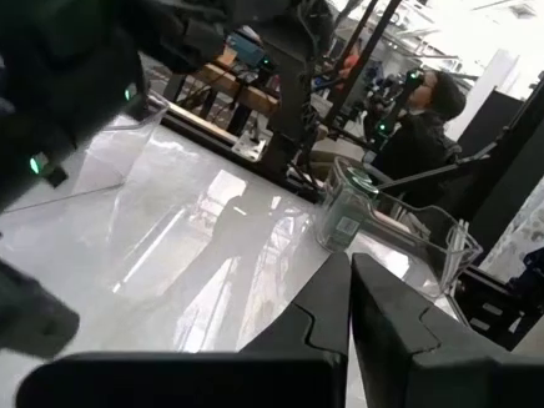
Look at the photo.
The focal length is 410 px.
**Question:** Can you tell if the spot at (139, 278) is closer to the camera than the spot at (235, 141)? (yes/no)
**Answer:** Yes.

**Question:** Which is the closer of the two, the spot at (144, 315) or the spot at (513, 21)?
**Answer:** The spot at (144, 315), I think.

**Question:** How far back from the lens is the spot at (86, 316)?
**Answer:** Roughly 31.0 cm.

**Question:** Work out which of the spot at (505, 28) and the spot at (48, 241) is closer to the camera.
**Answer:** The spot at (48, 241).

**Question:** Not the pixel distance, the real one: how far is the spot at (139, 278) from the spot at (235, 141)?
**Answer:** roughly 49.1 cm

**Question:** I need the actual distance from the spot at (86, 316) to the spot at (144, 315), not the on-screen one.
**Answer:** My estimate is 4.2 cm.

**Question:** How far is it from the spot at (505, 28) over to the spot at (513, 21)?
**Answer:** Best guess: 9.1 cm.

